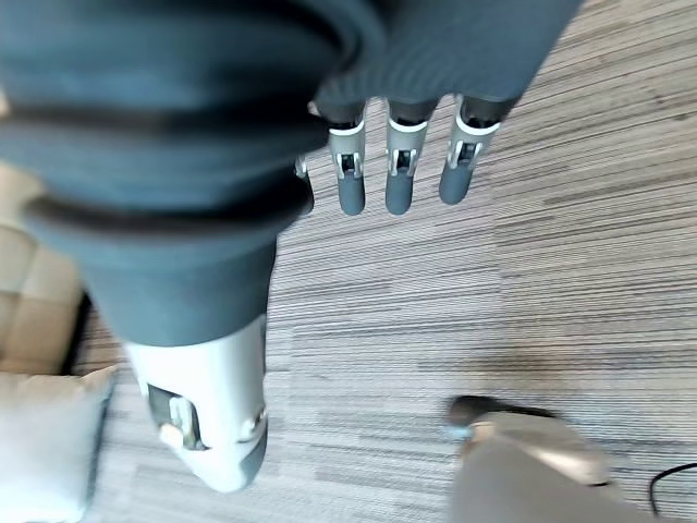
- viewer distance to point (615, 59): 59.7 cm.
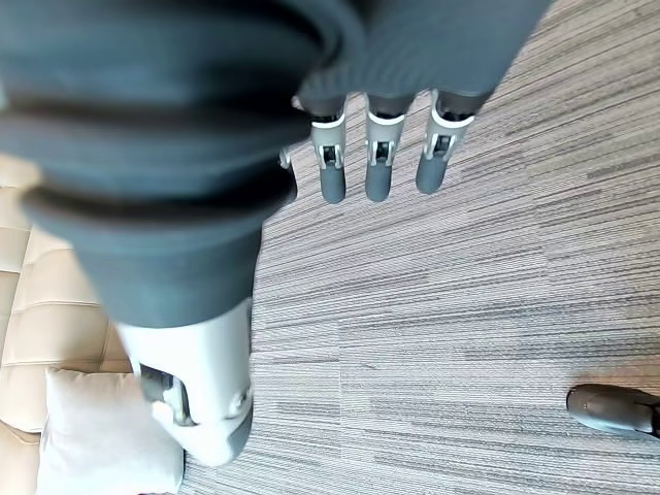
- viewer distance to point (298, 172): 94.7 cm.
